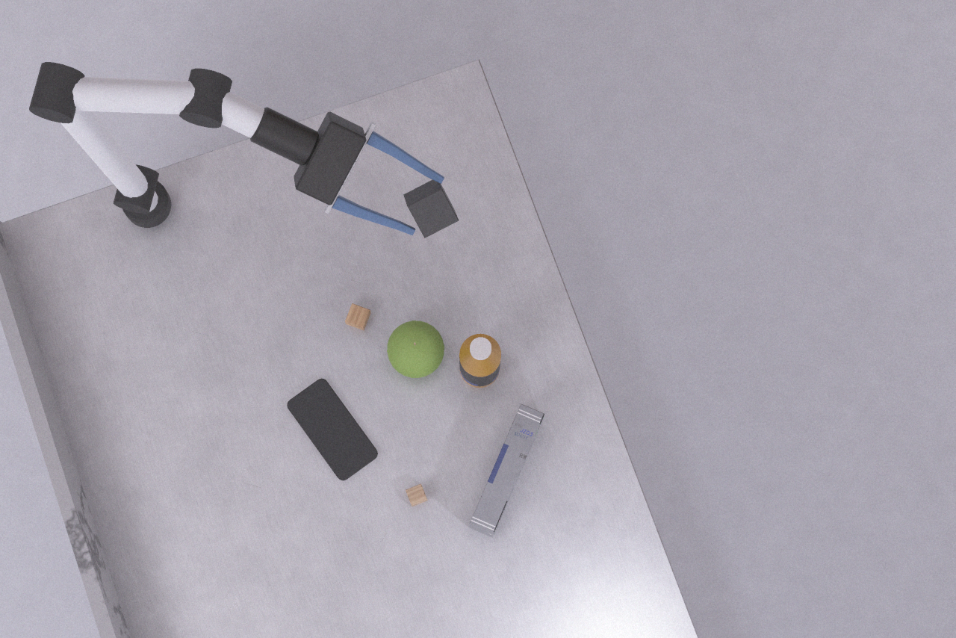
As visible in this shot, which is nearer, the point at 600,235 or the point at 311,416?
the point at 311,416

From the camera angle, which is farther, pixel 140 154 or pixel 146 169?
pixel 140 154

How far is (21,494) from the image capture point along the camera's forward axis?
10.914 feet

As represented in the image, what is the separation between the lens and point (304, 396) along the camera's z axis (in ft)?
8.337

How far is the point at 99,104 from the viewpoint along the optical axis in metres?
2.093

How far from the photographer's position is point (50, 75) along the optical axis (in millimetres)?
2068

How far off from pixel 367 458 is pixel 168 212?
47.6 centimetres

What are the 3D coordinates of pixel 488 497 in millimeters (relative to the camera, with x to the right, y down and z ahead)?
(14, 251, 2442)

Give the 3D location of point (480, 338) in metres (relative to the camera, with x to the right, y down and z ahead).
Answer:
(0.004, 0.027, 2.392)

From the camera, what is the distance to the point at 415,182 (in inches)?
102.86

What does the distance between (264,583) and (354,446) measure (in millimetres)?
235

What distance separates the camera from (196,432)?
2.538m

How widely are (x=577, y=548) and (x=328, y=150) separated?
0.724 meters

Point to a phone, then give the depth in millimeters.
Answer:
(332, 429), 2532 millimeters

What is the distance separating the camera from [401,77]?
3492 millimetres

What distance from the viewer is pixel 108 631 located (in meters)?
2.378

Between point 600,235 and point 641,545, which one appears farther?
point 600,235

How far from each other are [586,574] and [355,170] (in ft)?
2.277
